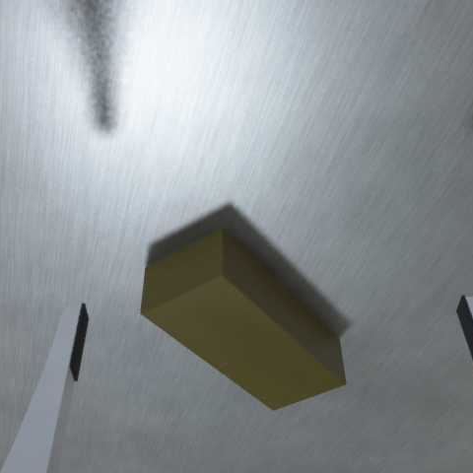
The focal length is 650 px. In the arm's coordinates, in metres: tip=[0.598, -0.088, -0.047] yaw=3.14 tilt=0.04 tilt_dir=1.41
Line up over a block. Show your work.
Block: at (241, 321)
Going straight down, the gripper lands at: (266, 191)
Gap right in the image ~ -0.007 m
Gap up in the image ~ -0.034 m
Image right, in the arm's axes = (cos(yaw), sin(yaw)) = (cos(3.14), sin(3.14)) = (-1.000, 0.002)
Image up, in the arm's axes = (-sin(yaw), cos(yaw)) = (-0.002, -1.000)
Move = gap right * image right + gap up * image up = -0.007 * (-1.000, 0.002) + (-0.034) * (-0.002, -1.000) = (0.007, 0.034) m
Goal = tip + move = (0.598, -0.088) + (0.007, 0.034) = (0.605, -0.054) m
Distance to move = sqrt(0.007**2 + 0.034**2) = 0.035 m
Lined up before the move (within 0.02 m)? 0.035 >= 0.02, so no
